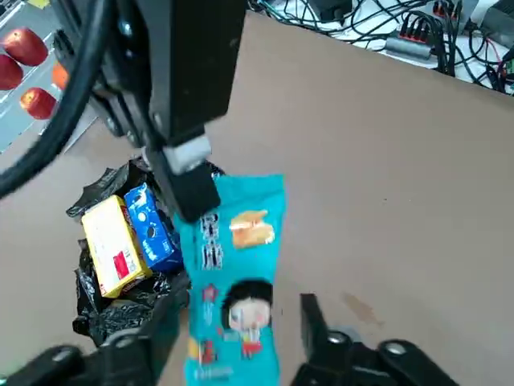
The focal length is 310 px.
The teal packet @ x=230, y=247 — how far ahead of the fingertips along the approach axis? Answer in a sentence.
In the pointing direction, the distance still to close between the jaws and the teal packet @ x=230, y=247 is 3.6 centimeters.

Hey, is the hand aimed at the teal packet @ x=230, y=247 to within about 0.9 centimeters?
No.

